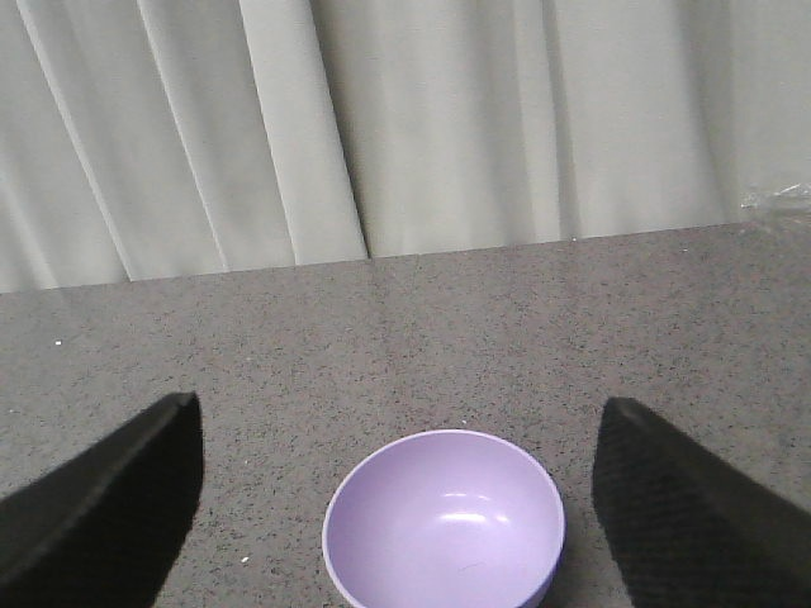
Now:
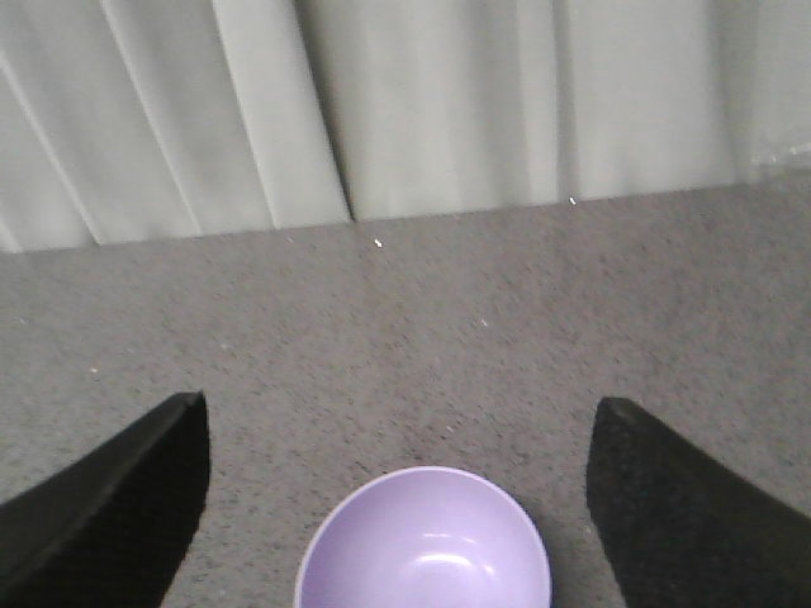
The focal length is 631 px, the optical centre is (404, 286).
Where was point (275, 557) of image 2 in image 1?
[297, 529]
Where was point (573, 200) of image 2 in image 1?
[574, 238]
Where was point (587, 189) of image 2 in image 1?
[587, 228]
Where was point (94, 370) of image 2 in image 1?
[125, 380]
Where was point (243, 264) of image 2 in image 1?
[267, 293]
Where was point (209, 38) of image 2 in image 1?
[249, 89]
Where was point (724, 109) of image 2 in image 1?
[710, 154]
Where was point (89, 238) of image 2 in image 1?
[122, 275]
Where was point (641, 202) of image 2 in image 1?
[639, 239]
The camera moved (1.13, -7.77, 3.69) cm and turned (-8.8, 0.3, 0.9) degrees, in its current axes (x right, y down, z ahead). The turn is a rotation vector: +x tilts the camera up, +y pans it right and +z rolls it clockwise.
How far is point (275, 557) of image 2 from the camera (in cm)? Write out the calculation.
Same point in image 1: (297, 529)
Lens distortion: small
With the camera's turn undone = (297, 529) rotated by (8.8, -0.3, -0.9) degrees = (301, 425)
Disparity in y = 425 - 557 = -132 px
Pixels from centre = 425 - 286 = 139 px
Depth = (focal length * move down - pixels from centre * move ahead) / disparity = (631 * (-7.77) - 139 * 3.69) / (-132) = (-4902.87 - 512.91) / (-132) = -5415.78 / (-132) = 41.0 cm
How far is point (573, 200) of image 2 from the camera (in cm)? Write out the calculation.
Same point in image 1: (574, 238)
Lens distortion: small
With the camera's turn undone = (574, 238) rotated by (8.8, -0.3, -0.9) degrees = (573, 136)
Disparity in y = 136 - 200 = -64 px
Pixels from centre = 136 - 286 = -150 px
Depth = (focal length * move down - pixels from centre * move ahead) / disparity = (631 * (-7.77) - (-150) * 3.69) / (-64) = (-4902.87 - (-553.5)) / (-64) = -4349.37 / (-64) = 68.0 cm
